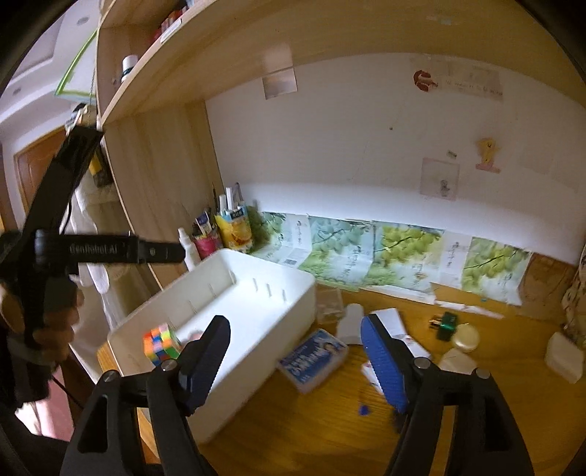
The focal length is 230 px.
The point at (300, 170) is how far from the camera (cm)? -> ~47 centimeters.
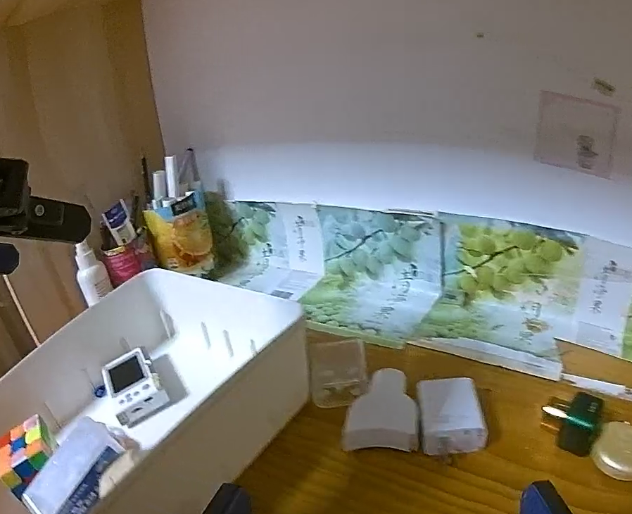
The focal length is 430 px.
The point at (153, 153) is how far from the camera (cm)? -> ~62 centimeters.
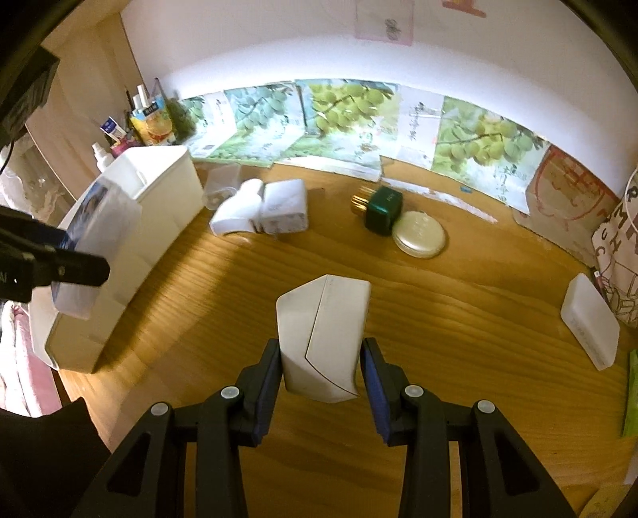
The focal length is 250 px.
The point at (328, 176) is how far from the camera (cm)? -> ~29 centimeters.
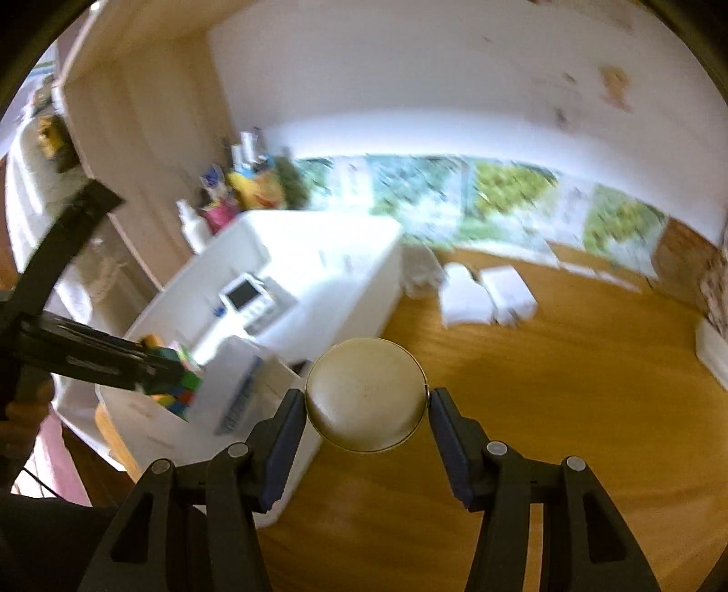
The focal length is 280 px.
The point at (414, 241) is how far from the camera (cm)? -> ~38 centimeters.
